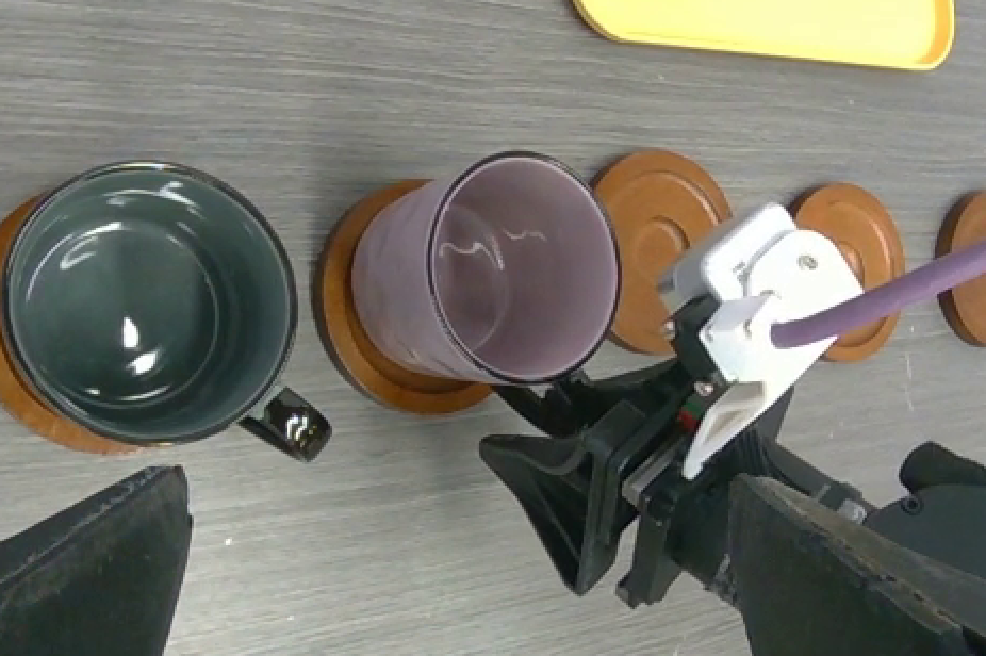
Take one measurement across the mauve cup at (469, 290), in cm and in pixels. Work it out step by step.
Physical size ≈ 10.9 cm
Endpoints: (369, 335), (610, 228)
Size in the image = √((610 − 369)² + (335 − 228)²) = 264 px
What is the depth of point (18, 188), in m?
0.355
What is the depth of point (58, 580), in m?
0.103
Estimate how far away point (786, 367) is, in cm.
26.6
